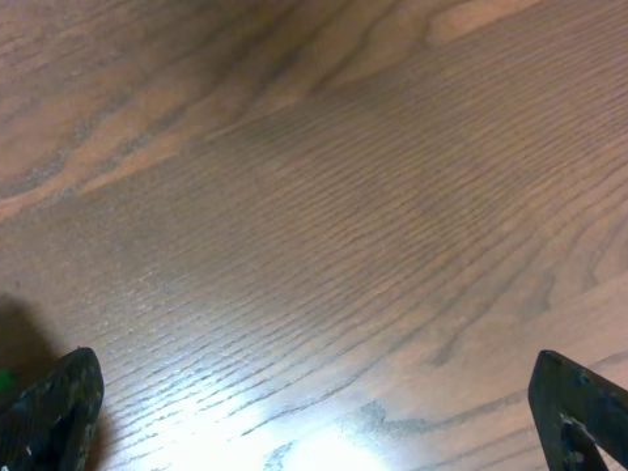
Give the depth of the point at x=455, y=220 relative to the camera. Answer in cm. 25.9 cm.
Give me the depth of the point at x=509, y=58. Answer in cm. 26.1 cm, roughly.
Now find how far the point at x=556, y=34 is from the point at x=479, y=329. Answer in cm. The distance is about 19.1 cm.
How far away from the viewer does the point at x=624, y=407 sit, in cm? The depth is 7.1 cm.
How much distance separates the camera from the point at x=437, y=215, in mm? The point at x=437, y=215 sits about 258 mm away.
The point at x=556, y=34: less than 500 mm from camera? yes
